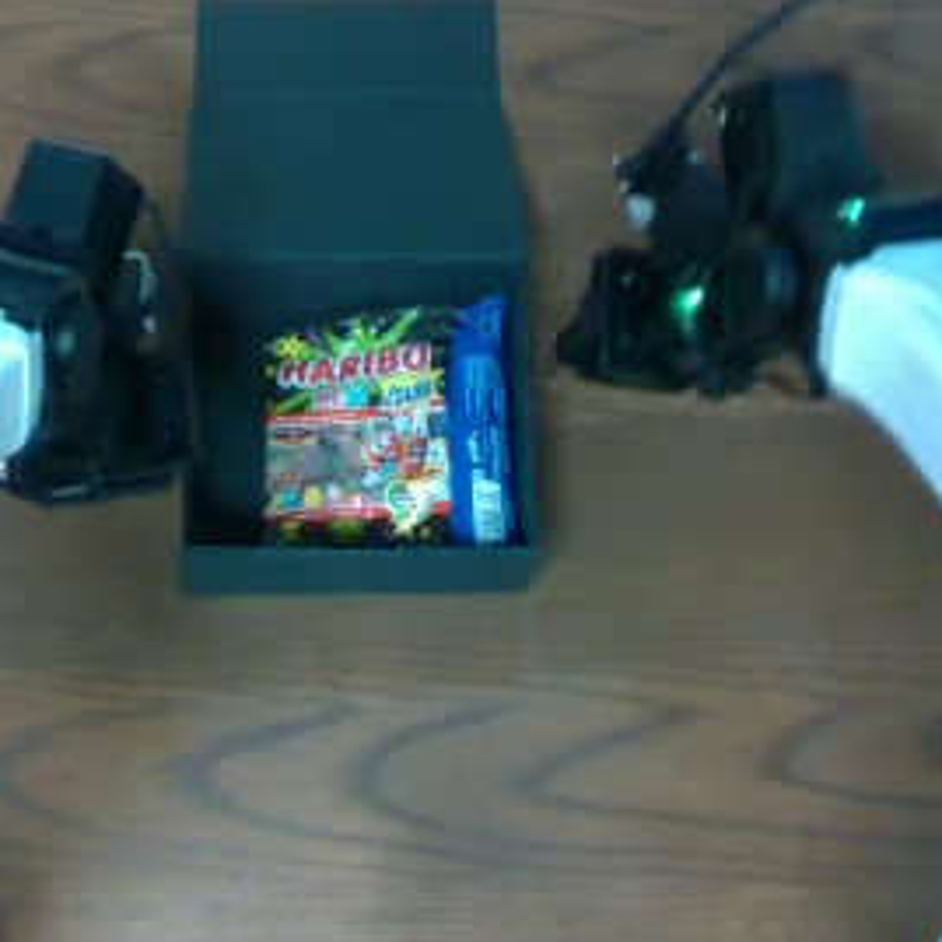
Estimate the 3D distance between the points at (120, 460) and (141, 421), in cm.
2.2
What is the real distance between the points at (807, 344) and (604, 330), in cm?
14.5
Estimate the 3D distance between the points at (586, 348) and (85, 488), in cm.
26.4
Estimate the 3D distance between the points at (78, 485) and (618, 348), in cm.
27.9
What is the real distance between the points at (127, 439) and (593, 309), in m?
0.264
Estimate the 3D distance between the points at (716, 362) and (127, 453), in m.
0.294
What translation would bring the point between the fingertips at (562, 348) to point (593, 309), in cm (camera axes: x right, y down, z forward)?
1.1, -1.7, -4.0
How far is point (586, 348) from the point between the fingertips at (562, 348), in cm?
9.5
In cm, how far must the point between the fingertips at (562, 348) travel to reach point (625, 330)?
10.6
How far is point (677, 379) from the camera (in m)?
0.817
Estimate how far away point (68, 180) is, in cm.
70.9
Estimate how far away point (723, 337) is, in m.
0.764
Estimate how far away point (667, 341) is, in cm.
79.4
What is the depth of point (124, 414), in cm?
78.0
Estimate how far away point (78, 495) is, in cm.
82.3
